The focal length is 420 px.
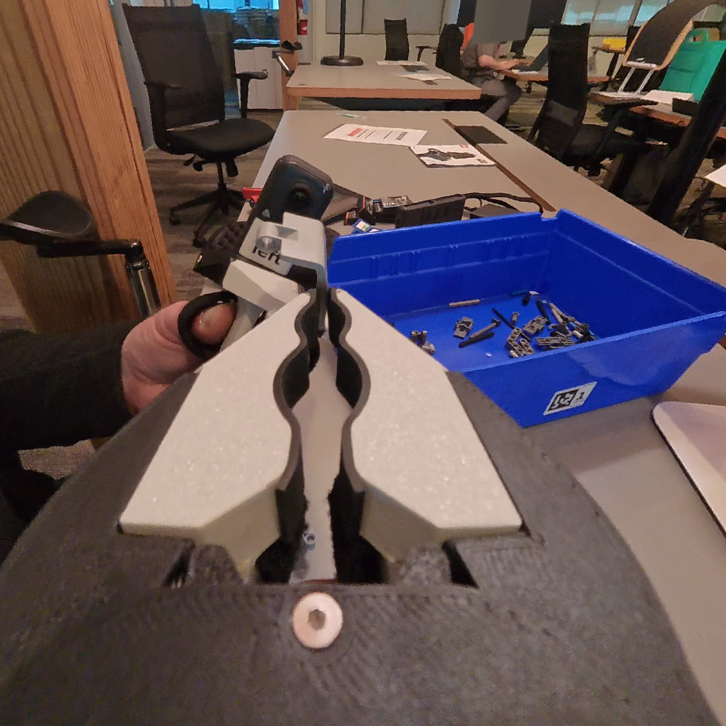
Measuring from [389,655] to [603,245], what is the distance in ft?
1.650

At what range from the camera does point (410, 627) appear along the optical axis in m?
0.052

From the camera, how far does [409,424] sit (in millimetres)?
84

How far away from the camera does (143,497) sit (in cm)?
6.6

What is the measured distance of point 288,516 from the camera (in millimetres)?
76

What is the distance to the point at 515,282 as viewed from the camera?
52.9 cm

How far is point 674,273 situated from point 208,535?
466 mm

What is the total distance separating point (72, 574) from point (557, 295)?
55.0 cm

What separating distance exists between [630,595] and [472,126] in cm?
158.1

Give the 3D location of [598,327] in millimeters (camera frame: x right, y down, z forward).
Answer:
(250, -43, 480)

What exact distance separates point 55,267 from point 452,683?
66.8cm

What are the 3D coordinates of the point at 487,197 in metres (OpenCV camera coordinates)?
(0.217, -0.304, 0.758)

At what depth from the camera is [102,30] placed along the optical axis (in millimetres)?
456

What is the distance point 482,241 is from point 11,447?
498 millimetres

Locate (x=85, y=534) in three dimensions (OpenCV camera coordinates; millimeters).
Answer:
(-42, 25, 60)

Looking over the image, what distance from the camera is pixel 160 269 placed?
0.667 metres

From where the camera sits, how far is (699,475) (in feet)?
1.159

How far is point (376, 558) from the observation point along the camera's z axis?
279mm
